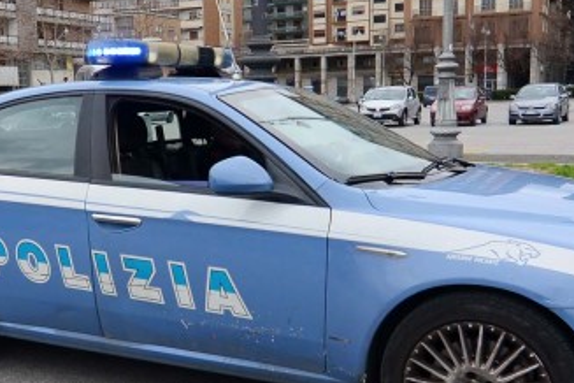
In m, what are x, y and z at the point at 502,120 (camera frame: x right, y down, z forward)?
(8.49, -2.77, 33.57)

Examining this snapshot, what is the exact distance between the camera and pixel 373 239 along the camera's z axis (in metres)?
3.19

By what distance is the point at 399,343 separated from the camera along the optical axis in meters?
3.13

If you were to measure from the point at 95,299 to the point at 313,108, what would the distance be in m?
1.38

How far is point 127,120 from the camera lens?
4022 millimetres

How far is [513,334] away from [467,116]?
87.3 ft

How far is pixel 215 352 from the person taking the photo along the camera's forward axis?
3.63 meters

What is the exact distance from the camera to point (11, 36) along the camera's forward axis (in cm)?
6663

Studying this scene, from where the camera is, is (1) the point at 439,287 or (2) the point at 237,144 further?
(2) the point at 237,144

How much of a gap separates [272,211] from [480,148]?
14790mm

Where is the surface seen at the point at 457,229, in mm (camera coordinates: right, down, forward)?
(621, 138, 3092)

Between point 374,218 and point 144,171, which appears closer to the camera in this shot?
point 374,218

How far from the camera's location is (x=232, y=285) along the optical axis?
3499 mm

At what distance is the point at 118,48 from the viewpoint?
13.7 ft

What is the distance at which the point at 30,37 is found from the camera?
2643 inches

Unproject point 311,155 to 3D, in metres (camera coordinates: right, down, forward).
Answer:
(0.10, -0.15, 3.58)

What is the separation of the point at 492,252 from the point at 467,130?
78.2 ft

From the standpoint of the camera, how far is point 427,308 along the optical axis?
3082mm

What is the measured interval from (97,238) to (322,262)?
114 centimetres

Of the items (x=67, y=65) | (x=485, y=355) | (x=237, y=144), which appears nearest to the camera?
(x=485, y=355)

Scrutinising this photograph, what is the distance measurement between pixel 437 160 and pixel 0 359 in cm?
257

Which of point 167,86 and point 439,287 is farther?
point 167,86

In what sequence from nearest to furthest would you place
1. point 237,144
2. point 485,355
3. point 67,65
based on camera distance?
point 485,355, point 237,144, point 67,65
